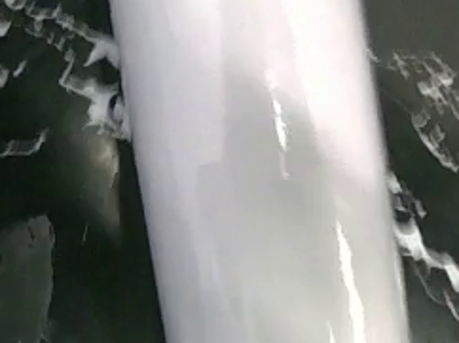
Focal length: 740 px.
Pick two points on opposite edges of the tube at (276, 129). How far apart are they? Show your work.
True size ≈ 6.3 cm
Endpoints: (135, 151), (377, 115)
Size in the image = √((377 − 135)² + (151 − 115)²) = 245 px
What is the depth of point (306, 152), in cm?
17.7
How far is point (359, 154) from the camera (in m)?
0.186
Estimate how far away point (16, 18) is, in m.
0.210
